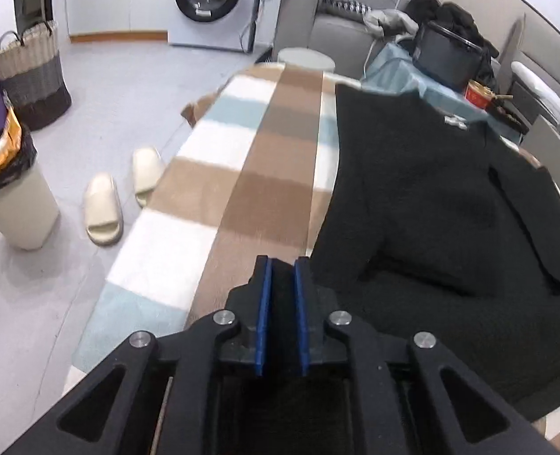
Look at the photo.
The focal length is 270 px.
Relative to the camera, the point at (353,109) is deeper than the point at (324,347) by 28.2 cm.
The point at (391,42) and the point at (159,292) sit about 176.0 cm from each other.
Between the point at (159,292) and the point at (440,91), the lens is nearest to the point at (159,292).
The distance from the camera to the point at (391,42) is 128.6 cm.
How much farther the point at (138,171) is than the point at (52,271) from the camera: 23.9 cm.
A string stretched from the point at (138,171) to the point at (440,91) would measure 123.0 cm.
